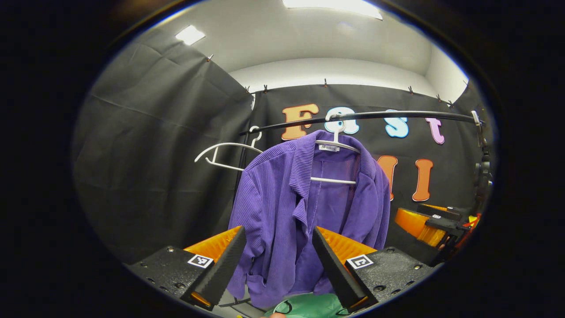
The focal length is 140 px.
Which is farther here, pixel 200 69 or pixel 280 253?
pixel 200 69

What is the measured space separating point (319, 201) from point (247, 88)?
4.434 feet

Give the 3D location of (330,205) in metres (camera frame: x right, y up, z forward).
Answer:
(0.115, -0.119, 0.306)

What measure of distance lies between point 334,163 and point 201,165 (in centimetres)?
73.2

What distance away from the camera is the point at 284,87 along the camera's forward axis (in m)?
1.107

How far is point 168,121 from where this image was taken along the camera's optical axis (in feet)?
1.710

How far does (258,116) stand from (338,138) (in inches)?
38.19

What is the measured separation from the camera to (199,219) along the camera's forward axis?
2.209 feet

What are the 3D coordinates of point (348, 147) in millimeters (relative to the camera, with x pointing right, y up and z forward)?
(155, 35, 302)

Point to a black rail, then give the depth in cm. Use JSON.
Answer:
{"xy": [397, 115], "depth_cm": 21.8}

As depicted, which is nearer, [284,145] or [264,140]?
[284,145]

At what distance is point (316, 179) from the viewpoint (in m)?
0.307

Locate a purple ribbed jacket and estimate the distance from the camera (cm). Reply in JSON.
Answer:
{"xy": [282, 198], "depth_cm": 27.6}

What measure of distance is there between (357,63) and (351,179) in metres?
2.125

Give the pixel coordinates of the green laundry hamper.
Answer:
[309, 306]

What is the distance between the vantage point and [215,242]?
97 mm

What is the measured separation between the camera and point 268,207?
0.921 feet

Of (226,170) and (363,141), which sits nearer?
(363,141)

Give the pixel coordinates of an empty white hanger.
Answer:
[220,152]

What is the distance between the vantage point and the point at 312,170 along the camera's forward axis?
1.062ft

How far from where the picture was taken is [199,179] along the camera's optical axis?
72.1cm
